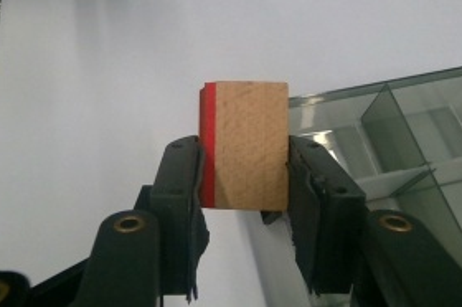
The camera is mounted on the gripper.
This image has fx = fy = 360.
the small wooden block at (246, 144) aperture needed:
0.02 m
